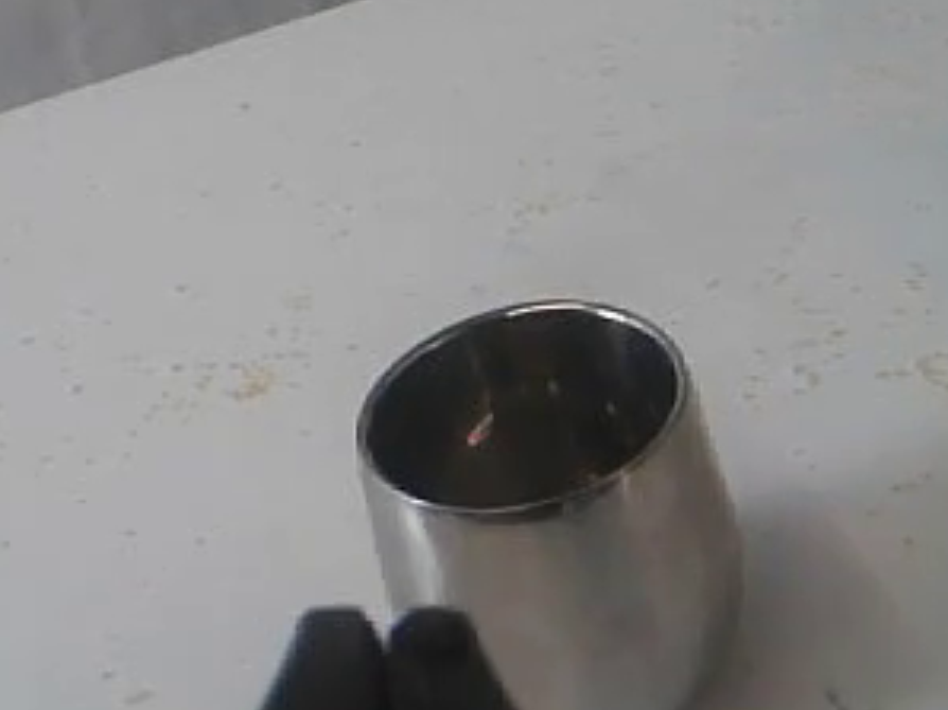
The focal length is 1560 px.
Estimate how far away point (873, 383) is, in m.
0.401
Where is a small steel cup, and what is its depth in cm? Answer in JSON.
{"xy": [555, 514], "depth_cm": 28.6}
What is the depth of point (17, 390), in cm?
51.5
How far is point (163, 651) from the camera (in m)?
0.387
